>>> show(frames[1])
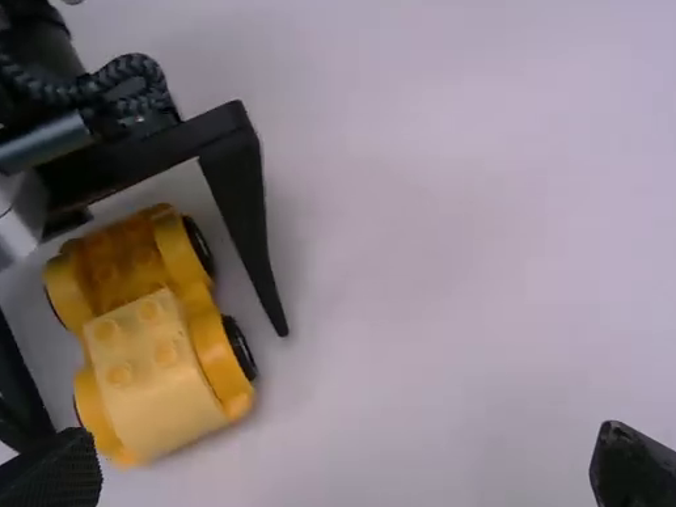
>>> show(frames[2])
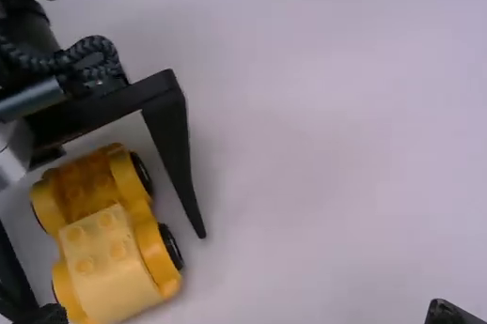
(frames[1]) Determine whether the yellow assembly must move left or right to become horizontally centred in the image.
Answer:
Right.
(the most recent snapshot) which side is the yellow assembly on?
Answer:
Left.
